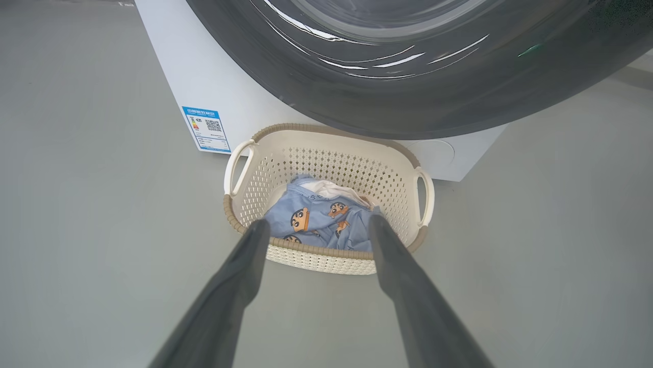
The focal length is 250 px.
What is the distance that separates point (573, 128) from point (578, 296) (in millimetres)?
539

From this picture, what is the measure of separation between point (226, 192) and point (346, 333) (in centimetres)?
26.5

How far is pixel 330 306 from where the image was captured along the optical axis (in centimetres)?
39.0

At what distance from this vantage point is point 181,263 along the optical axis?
40.7 centimetres

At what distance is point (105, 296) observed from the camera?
368 mm

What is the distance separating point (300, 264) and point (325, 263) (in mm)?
50

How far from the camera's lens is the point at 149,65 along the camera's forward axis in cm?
70.2

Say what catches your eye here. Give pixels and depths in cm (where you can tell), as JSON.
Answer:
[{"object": "washing machine", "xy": [204, 77], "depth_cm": 37.7}, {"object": "door", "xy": [407, 92]}, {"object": "basket", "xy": [327, 261], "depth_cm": 32.3}, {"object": "clothes", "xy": [321, 219], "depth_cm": 37.6}]

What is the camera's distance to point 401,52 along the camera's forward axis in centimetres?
29.9

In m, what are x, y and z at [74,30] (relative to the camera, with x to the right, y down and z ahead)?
(-0.797, -0.470, 0.752)

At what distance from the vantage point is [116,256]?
402 mm

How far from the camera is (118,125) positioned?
0.56m

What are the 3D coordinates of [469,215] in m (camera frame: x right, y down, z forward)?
(0.287, 0.073, 0.510)

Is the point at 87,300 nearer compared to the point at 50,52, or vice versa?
the point at 87,300

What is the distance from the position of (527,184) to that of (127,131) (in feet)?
3.01

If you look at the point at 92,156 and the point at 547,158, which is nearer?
the point at 92,156

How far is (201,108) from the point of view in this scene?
0.42 meters

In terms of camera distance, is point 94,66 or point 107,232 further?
point 94,66
